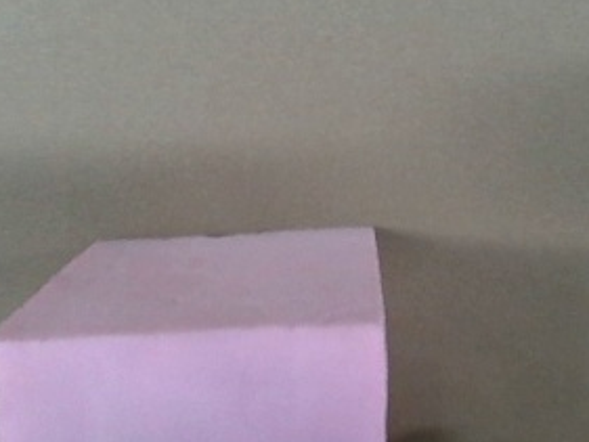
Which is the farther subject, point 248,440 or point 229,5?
point 229,5

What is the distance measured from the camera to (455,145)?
169 mm

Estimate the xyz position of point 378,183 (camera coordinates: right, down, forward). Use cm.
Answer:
(1.8, -0.8, 17.1)

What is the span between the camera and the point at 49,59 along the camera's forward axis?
0.556ft

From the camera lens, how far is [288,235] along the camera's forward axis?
0.563 feet

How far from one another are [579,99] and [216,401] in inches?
3.83

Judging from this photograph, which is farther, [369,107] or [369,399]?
[369,107]

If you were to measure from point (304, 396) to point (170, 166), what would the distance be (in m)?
0.070

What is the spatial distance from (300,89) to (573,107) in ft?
0.185

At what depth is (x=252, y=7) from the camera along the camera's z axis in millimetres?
164

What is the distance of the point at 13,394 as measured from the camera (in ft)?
0.404

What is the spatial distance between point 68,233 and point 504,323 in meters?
0.097

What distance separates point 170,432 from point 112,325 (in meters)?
0.018

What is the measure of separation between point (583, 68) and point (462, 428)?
0.276 ft

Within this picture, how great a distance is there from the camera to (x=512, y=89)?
16.5 cm

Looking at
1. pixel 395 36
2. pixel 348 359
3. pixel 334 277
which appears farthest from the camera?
pixel 395 36

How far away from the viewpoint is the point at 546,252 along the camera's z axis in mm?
173

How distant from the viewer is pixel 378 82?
16.6cm

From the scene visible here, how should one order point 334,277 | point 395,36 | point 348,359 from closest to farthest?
point 348,359 → point 334,277 → point 395,36

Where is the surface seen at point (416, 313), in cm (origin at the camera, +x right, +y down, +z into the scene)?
(2.7, 2.0, 17.8)

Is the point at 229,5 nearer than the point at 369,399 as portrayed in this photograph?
No

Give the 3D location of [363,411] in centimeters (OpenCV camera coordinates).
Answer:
(1.0, 2.8, 12.1)

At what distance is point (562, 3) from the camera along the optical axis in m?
0.160
